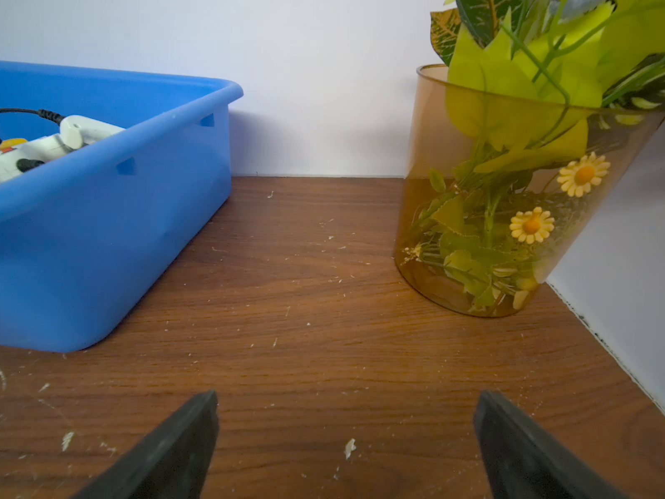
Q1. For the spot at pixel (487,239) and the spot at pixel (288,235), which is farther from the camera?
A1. The spot at pixel (288,235).

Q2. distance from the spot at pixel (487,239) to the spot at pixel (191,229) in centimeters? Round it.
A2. 28 cm.

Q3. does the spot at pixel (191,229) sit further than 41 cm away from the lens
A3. No.

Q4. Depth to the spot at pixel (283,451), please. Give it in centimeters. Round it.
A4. 17 cm.

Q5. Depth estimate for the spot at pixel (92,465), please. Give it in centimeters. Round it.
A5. 16 cm.

